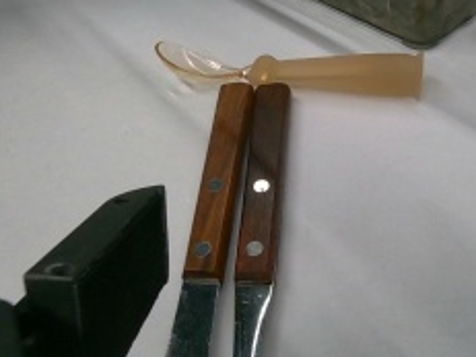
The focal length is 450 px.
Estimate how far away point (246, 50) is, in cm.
24.0
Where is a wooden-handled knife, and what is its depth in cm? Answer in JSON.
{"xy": [207, 209], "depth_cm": 16.2}
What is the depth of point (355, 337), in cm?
13.6
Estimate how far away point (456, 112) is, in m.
0.20
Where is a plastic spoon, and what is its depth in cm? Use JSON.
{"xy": [306, 69], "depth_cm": 20.7}
